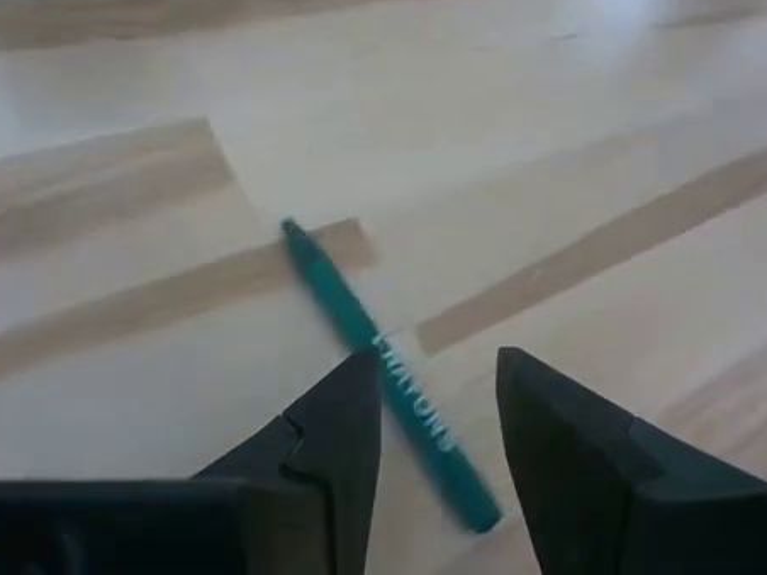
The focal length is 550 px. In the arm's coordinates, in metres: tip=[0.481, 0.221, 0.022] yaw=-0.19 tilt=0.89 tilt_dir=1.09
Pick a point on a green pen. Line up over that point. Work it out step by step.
Green pen: at (464, 491)
Spot straight below the gripper: (392, 402)
Error right in the picture ≈ 0.018 m
Error up in the picture ≈ -0.019 m
Picture right, in the arm's axes = (cos(yaw), sin(yaw)) = (cos(-0.19), sin(-0.19)) = (0.982, -0.189)
Picture up, in the arm's axes = (-sin(yaw), cos(yaw)) = (0.189, 0.982)
Move = error right × picture right + error up × picture up = 0.018 × (0.982, -0.189) + (-0.019) × (0.189, 0.982) = (0.014, -0.022) m
New position = tip + move = (0.481, 0.221) + (0.014, -0.022) = (0.495, 0.199) m
Length of the move = √(0.014² + (-0.022)²) = 0.026 m
Lined up before the move (within 0.02 m)? 0.026 ≥ 0.02, so no
